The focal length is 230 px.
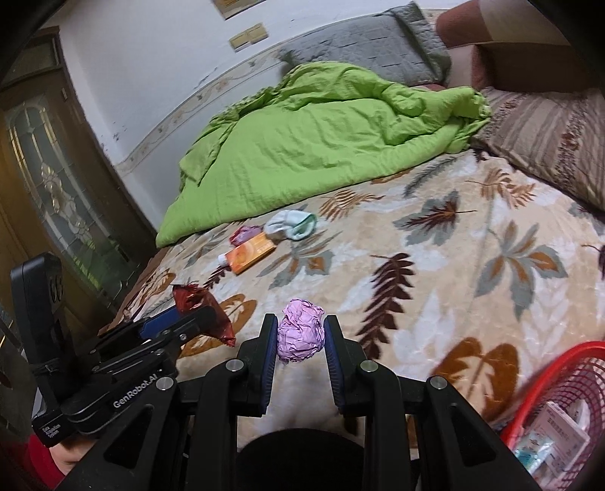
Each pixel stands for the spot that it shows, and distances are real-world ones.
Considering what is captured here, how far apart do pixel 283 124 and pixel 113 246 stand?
105.1cm

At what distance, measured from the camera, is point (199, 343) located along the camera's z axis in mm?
342

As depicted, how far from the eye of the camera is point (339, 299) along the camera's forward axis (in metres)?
0.297

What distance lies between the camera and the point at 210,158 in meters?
0.735

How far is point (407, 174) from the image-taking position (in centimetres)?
50.5

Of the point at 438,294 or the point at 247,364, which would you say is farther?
the point at 438,294

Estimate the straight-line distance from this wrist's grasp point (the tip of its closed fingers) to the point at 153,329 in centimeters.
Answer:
13.3

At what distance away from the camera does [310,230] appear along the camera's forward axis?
1.475 feet

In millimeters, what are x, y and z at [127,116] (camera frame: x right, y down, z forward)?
(-987, -836, 868)

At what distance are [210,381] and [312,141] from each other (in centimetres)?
71.6

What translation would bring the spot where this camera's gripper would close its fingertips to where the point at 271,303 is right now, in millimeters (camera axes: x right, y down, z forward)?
(-42, 28, 219)

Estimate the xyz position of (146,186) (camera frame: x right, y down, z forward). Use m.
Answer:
(-0.932, -0.457, 1.147)

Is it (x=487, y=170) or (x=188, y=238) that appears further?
(x=188, y=238)

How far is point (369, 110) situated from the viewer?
58.4 cm

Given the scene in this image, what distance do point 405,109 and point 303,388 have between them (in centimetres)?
71.0

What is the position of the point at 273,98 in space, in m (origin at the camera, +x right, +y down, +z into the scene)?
(-0.104, -0.681, 0.793)

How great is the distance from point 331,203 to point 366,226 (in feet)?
0.539

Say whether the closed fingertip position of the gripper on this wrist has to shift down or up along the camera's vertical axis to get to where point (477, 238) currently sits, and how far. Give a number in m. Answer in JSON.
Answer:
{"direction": "up", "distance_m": 0.068}

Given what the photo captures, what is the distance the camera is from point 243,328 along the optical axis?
330mm

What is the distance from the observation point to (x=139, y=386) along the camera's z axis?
0.088m

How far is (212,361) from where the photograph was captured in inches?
11.74

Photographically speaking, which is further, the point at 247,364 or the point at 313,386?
the point at 313,386

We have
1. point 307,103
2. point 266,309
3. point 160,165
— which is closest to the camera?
point 266,309

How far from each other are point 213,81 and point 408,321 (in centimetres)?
117.6

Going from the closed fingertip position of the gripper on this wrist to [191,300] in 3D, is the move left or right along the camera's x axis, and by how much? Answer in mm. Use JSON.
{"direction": "left", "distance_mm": 89}

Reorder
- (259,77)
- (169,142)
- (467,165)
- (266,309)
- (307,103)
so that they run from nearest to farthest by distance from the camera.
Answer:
(266,309) < (467,165) < (307,103) < (259,77) < (169,142)

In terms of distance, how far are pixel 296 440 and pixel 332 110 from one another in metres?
0.810
